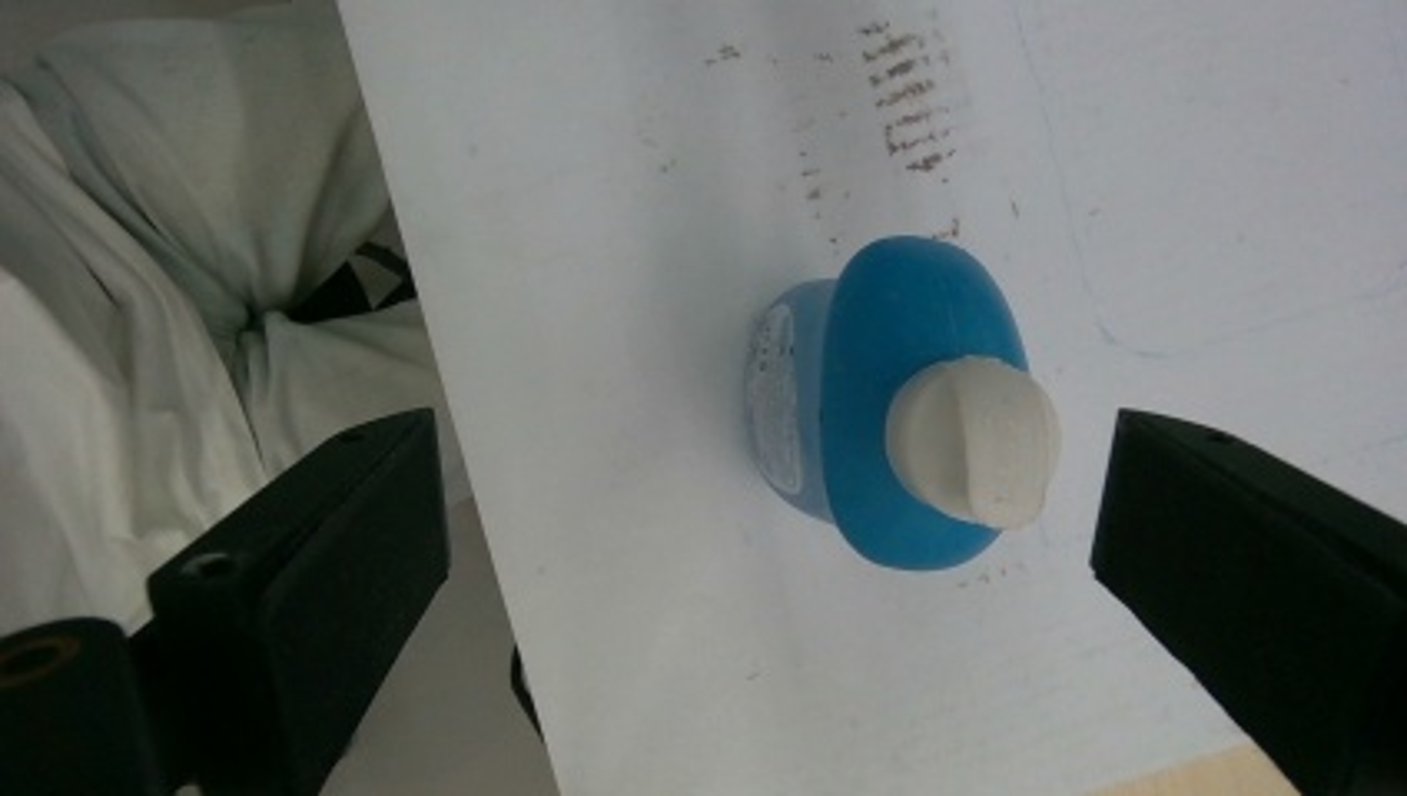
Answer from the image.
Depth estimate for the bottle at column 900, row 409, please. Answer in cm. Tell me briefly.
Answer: 14.7 cm.
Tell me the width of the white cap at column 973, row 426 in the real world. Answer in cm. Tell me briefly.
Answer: Probably around 3.1 cm.
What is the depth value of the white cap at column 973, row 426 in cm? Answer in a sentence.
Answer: That's 13.5 cm.
